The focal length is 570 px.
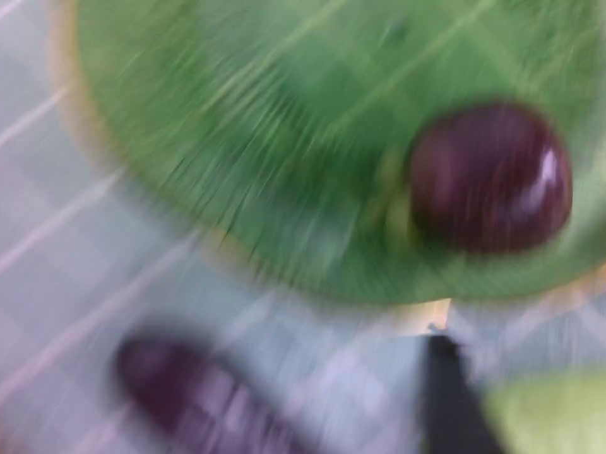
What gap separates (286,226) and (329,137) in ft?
0.148

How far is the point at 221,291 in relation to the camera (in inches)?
9.76

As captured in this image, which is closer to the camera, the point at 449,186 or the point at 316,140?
the point at 449,186

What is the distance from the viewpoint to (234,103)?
24.2 centimetres

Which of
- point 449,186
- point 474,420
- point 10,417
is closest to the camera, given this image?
point 474,420

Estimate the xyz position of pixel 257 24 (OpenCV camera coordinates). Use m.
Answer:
(-0.020, -0.089, 0.254)

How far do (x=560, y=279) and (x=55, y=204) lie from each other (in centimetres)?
20.7

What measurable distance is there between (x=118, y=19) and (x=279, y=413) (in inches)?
6.58

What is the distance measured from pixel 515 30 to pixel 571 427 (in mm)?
173

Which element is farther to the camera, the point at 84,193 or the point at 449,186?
the point at 84,193

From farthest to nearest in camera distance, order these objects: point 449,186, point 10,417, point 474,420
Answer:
point 10,417 → point 449,186 → point 474,420

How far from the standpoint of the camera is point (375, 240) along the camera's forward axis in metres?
0.225

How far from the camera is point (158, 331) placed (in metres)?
0.246

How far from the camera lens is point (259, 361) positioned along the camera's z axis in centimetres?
24.8

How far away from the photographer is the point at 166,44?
240mm

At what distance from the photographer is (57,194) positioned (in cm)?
24.6

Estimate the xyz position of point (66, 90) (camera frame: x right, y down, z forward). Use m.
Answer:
(-0.100, -0.058, 0.249)

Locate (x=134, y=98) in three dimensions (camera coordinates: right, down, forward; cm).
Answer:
(-6.5, -5.0, 22.7)

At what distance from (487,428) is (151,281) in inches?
7.38

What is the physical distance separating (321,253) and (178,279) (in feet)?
0.216

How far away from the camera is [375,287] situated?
0.220m

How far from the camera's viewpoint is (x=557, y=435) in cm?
21.7

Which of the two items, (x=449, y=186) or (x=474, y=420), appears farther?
(x=449, y=186)
